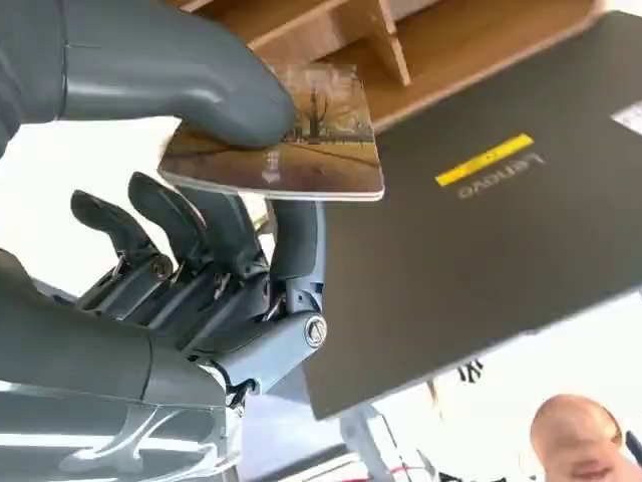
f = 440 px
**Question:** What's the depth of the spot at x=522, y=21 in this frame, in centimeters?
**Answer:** 22.6 cm.

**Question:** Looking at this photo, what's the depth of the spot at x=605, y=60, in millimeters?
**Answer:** 357 mm.

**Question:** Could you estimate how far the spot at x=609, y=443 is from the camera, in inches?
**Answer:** 25.7 in.

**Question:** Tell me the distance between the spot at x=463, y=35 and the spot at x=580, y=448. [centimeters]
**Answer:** 64.4 cm.

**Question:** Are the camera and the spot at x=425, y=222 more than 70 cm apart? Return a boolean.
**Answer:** False

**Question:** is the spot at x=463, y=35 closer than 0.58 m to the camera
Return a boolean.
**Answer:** True

